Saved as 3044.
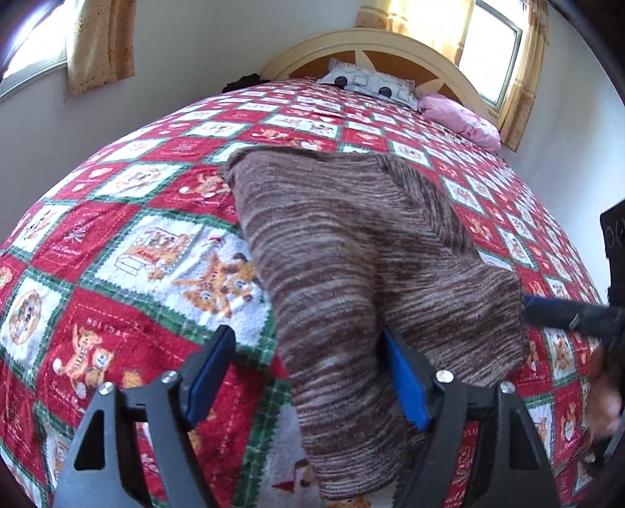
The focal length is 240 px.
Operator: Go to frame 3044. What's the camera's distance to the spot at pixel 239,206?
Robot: That's 0.136 meters.
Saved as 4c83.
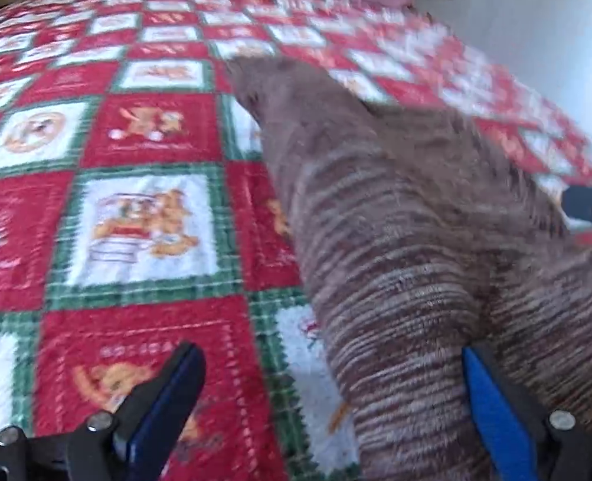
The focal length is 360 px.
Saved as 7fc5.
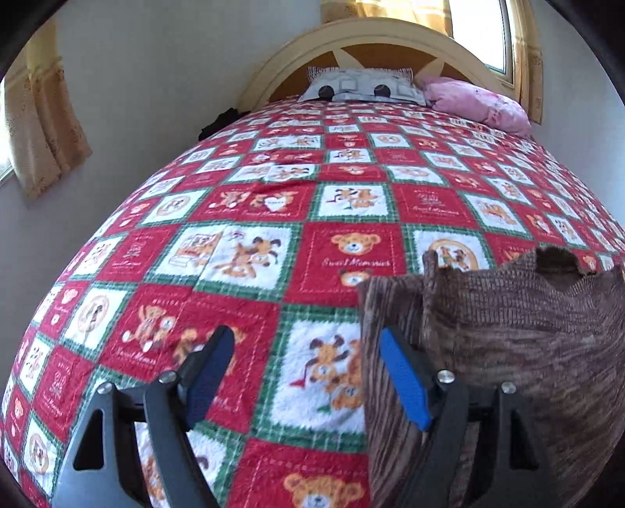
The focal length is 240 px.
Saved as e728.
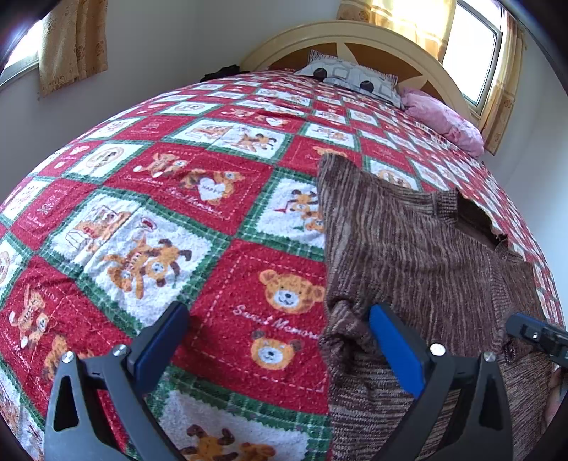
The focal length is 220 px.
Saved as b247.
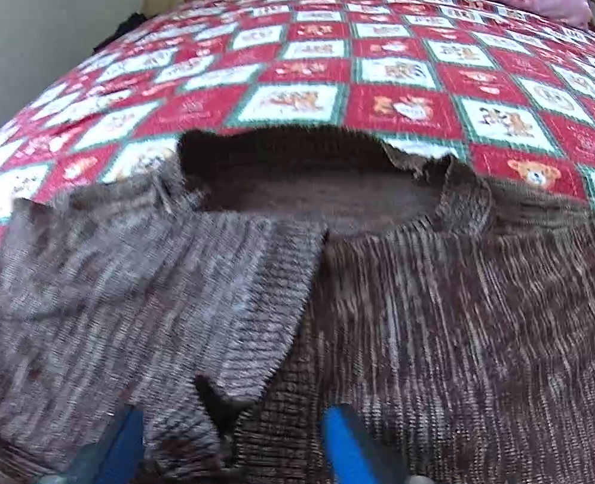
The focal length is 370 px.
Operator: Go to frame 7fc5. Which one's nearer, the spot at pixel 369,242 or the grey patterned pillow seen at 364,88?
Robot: Pretty sure it's the spot at pixel 369,242.
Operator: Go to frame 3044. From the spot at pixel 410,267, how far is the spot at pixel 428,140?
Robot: Close to 0.680 meters.
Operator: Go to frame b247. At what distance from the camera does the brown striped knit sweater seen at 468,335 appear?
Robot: The depth is 0.139 meters.
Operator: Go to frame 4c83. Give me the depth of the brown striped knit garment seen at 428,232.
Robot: That's 0.125 meters.
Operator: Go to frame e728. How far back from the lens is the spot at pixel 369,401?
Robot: It's roughly 0.082 meters from the lens.
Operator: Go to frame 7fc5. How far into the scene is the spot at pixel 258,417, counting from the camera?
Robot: Somewhere near 0.121 meters.
